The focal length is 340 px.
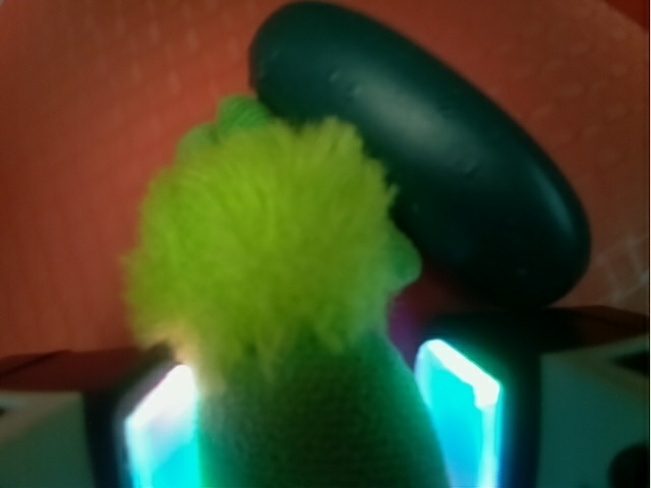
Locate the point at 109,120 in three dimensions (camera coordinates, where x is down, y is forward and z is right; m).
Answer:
(-0.033, 0.084, -0.052)

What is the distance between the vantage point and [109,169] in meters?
0.083

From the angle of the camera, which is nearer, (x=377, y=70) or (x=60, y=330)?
(x=377, y=70)

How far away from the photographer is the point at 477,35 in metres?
0.074

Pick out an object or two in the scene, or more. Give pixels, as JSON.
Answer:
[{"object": "green animal", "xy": [275, 264]}]

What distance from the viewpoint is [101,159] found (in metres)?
0.083

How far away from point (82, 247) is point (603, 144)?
0.412 feet

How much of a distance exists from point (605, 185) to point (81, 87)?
132mm

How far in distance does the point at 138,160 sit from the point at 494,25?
91 mm

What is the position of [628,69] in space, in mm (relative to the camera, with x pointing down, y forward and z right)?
(-43, 68, 76)

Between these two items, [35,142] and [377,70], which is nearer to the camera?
[377,70]

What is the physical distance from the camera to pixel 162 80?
83mm

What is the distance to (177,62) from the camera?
8.3 centimetres

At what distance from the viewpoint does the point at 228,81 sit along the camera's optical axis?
81 mm

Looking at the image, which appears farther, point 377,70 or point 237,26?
point 237,26

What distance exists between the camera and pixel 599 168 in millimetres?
68

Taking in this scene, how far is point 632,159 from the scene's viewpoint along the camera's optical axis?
6.7 cm
